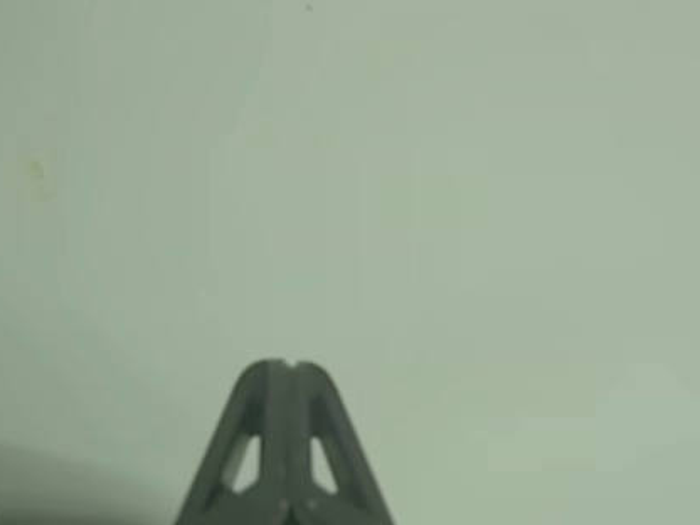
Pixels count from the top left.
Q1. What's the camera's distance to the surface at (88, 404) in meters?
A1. 0.674m

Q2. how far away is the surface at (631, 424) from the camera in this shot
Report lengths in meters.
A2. 0.651m

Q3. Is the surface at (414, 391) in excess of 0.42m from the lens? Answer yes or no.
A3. yes

